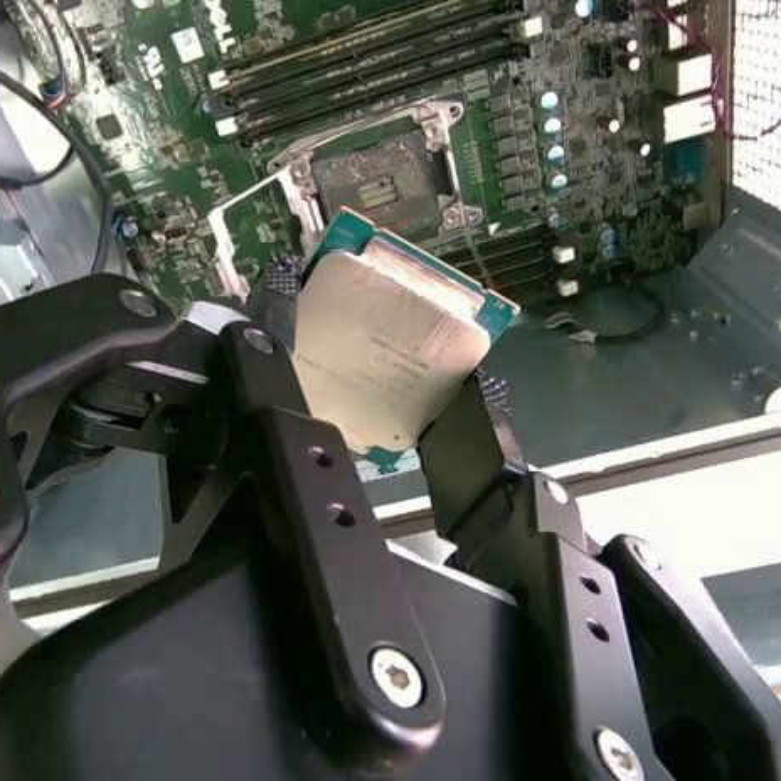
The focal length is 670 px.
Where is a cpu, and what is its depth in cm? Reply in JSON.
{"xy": [398, 320], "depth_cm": 14.0}
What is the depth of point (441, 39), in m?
0.31
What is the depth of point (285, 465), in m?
0.08
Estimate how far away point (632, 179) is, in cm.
35.0
